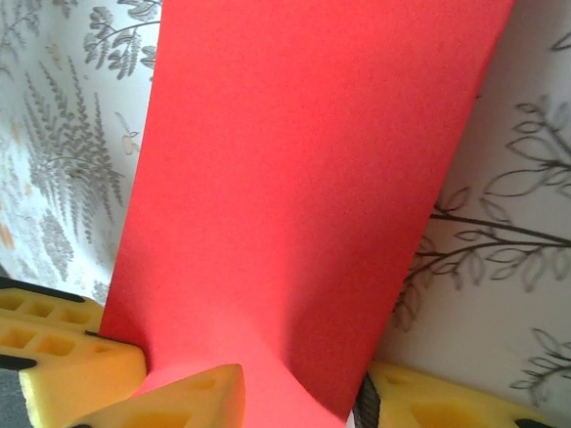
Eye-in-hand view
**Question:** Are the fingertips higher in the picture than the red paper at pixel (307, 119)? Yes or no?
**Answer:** No

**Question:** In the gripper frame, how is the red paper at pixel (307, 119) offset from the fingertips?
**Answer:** Right: 0.1 cm, up: 5.9 cm, forward: 1.4 cm

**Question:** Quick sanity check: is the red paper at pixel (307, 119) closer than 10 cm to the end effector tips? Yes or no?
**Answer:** Yes

